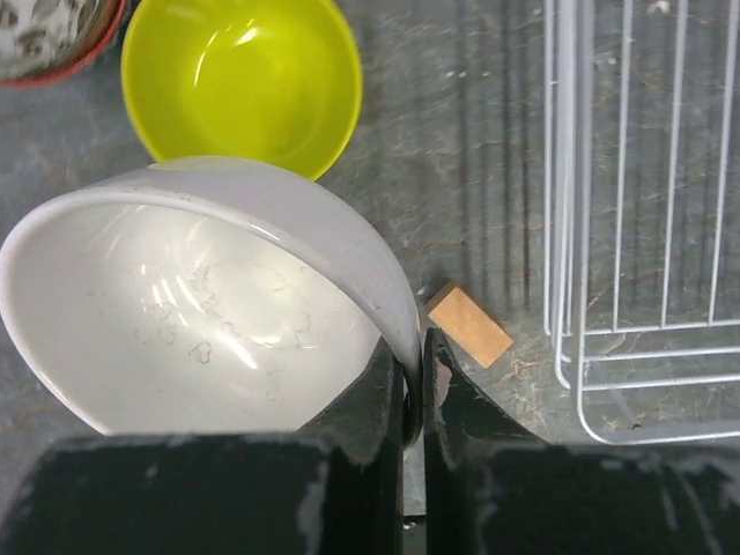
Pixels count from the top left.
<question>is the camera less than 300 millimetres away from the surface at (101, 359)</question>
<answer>Yes.</answer>
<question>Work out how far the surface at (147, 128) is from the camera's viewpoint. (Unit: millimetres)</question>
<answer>254 millimetres.</answer>
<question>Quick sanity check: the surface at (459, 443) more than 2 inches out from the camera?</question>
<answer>Yes.</answer>
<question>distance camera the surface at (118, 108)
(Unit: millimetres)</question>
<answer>301 millimetres.</answer>
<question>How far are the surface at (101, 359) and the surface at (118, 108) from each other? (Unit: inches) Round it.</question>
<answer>8 inches.</answer>
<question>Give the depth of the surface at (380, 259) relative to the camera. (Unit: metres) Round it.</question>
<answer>0.13 metres.</answer>
